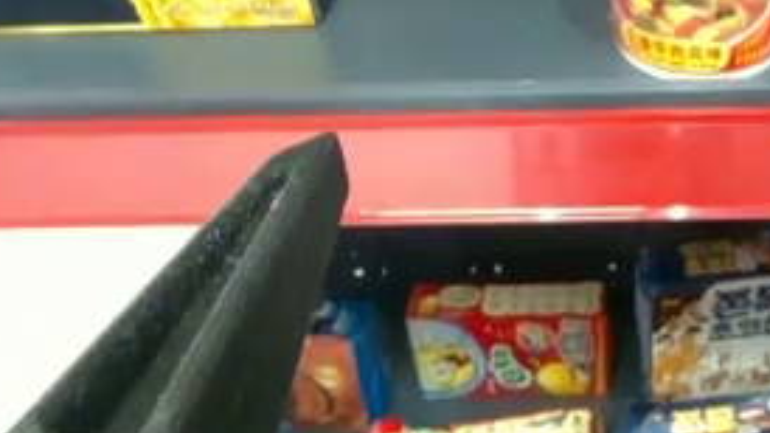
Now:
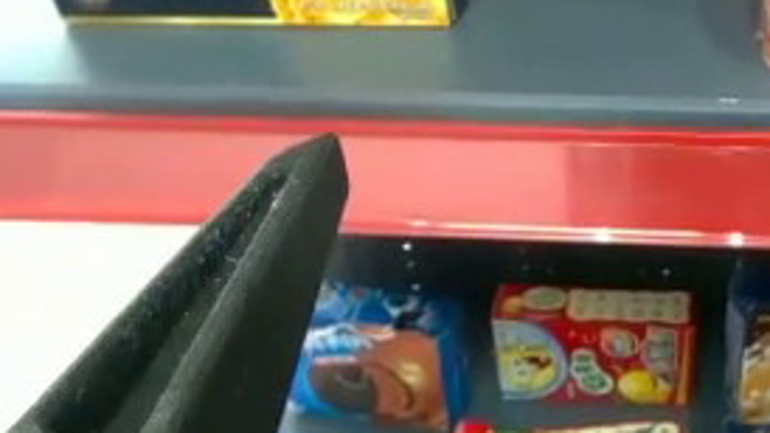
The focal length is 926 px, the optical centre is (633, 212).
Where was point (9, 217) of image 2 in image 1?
out of view
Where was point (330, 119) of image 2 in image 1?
[192, 117]
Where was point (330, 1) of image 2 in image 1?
[194, 4]
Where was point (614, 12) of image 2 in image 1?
[475, 5]
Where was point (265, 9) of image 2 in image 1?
[131, 15]
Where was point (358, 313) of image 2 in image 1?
hidden
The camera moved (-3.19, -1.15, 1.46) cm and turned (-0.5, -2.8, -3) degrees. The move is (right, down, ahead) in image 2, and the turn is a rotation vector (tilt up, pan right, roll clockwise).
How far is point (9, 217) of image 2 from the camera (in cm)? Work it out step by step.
Match in image 1: out of view, so can't triangulate
Depth ≈ 30.9 cm
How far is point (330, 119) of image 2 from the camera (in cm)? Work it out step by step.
Match in image 1: (192, 117)
Lens distortion: small
Corrected for the turn = (192, 117) rotated by (0.5, 2.8, 3) degrees = (251, 90)
Shift in x = 251 - 330 = -79 px
Pixels from centre = 251 - 633 = -382 px
Depth = (focal length × move right - pixels from centre × move ahead) / shift = (926 × (-3.19) - (-382) × 1.46) / (-79) = (-2953.94 - (-557.72)) / (-79) = -2396.22 / (-79) = 30.3 cm
